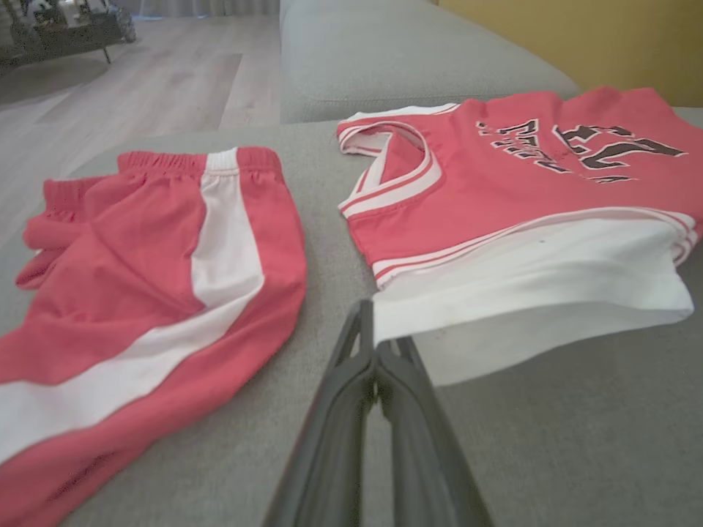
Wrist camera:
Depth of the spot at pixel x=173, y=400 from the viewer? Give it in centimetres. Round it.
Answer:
15 cm
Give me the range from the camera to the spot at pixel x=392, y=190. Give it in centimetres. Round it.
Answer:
25 cm
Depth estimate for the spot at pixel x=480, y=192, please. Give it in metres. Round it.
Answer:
0.24 m
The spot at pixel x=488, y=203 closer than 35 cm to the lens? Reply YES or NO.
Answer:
YES
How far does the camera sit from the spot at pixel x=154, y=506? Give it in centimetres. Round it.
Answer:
15 cm
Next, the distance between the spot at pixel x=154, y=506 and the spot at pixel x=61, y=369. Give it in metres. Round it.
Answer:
0.07 m
